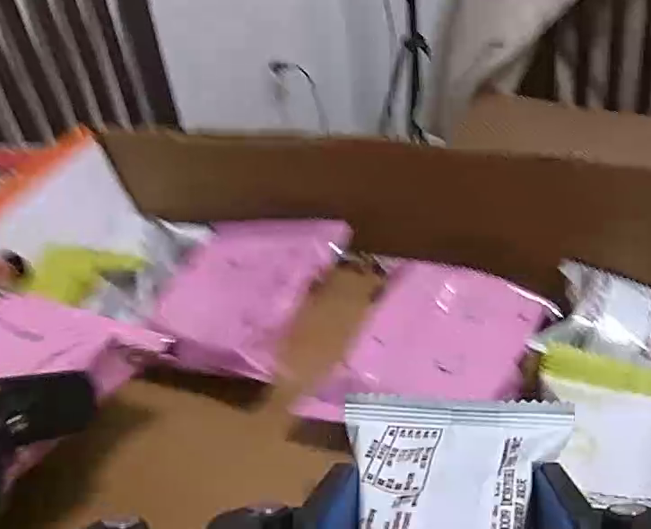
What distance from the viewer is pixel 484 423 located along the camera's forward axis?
0.141 m

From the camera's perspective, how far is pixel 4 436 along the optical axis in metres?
0.153

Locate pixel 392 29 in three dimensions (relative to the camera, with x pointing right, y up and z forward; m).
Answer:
(0.157, 0.620, 1.677)

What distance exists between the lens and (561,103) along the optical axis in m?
0.946

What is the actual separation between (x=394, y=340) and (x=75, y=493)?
133 mm

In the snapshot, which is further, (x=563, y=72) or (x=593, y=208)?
(x=563, y=72)

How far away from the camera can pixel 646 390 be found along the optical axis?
0.190 m

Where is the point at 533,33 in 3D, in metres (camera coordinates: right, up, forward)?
(0.285, 0.338, 0.887)

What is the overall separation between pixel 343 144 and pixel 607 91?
798mm

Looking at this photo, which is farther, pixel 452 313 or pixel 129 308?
pixel 129 308

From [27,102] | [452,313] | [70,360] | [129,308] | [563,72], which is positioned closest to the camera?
[70,360]

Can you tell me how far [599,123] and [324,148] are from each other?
0.728m

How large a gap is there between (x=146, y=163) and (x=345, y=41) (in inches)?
60.11

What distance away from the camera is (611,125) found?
873 mm

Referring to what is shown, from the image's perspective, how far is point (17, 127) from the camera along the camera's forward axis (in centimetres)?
81.5

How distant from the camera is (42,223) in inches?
12.12

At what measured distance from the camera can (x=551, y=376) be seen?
20.4 centimetres
